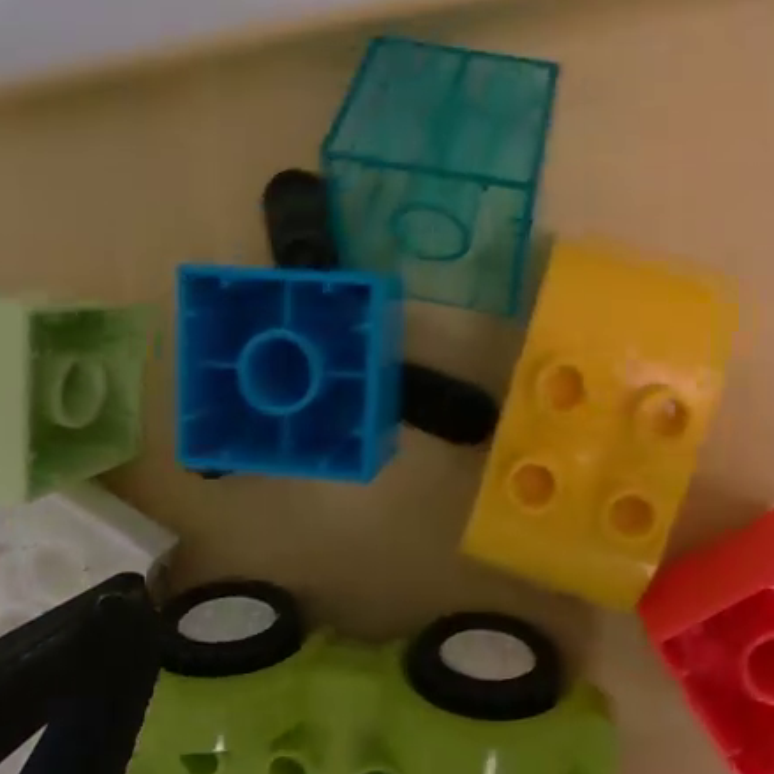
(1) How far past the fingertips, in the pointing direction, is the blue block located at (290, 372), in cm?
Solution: 3.0 centimeters from the fingertips.
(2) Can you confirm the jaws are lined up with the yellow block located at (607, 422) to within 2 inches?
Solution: Yes.
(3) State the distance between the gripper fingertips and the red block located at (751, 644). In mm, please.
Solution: Approximately 46 millimeters.
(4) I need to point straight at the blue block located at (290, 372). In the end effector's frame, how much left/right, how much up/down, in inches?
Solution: Move the gripper 1.3 inches to the left and 0.9 inches up.
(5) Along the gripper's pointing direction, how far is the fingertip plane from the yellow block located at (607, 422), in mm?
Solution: Something like 25 millimeters.
